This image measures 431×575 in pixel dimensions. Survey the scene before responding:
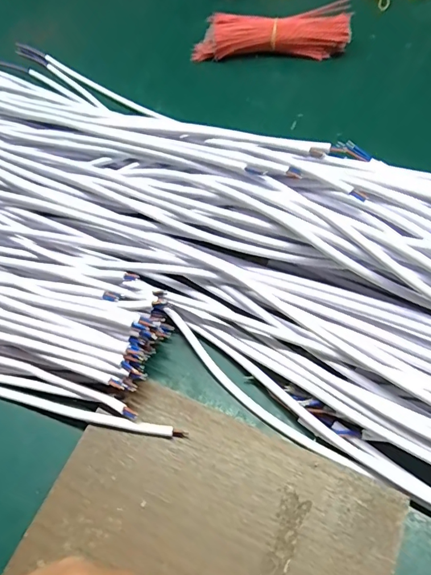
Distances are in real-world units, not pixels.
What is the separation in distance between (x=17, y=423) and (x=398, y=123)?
0.43 metres

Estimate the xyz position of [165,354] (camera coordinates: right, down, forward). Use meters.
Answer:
(-0.037, 0.049, 0.329)

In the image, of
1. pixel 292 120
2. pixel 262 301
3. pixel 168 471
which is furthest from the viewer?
pixel 292 120

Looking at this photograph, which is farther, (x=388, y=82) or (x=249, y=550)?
(x=388, y=82)

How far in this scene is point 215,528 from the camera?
0.868 feet

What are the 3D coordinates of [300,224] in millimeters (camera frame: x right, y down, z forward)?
(55, -40, 293)

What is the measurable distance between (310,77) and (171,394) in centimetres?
36.5

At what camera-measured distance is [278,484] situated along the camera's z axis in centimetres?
27.1

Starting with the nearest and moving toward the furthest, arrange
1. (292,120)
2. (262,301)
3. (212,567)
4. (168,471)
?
(212,567)
(168,471)
(262,301)
(292,120)

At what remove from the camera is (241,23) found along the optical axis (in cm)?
47.3

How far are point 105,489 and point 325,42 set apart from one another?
1.526 feet

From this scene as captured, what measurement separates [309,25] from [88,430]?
1.461ft

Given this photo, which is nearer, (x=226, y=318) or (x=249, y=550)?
(x=249, y=550)

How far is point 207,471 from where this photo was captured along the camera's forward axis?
279mm

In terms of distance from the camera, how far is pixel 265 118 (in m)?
0.45

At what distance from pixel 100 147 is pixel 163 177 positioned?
74 mm

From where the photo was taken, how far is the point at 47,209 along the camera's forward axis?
1.210ft

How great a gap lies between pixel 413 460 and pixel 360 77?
385mm

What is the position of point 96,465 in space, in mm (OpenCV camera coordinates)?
(-75, 113, 279)

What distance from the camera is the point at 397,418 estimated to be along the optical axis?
0.912 ft

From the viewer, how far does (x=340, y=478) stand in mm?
274

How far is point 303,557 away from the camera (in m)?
0.25

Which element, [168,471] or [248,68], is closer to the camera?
[168,471]
